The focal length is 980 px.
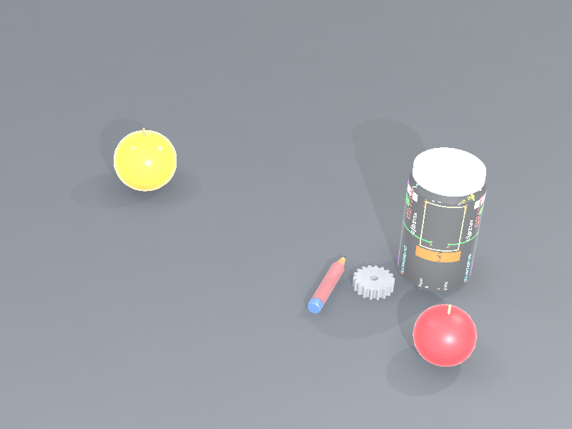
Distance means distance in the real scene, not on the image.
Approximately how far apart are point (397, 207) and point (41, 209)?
0.426 m

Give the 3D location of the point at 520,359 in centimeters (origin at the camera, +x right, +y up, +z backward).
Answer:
(23.5, -14.5, -97.4)

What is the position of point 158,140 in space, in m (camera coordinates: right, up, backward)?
(-0.152, 0.088, -1.164)

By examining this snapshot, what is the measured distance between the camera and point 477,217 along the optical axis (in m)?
1.012

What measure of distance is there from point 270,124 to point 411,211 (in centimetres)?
37.7

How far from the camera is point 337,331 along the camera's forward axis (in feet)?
3.274

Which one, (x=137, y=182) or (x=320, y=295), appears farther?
(x=137, y=182)

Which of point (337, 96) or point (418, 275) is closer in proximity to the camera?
point (418, 275)

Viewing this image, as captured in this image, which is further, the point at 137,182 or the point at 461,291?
the point at 137,182

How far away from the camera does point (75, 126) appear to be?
1.316 meters

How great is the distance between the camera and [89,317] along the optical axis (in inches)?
39.40

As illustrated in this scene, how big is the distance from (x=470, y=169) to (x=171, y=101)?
1.745ft

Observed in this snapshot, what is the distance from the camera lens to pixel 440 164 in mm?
1006

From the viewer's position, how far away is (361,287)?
1042 millimetres

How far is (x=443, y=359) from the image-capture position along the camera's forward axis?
0.933 metres

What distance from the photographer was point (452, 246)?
1.016 m

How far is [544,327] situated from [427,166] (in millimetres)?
208
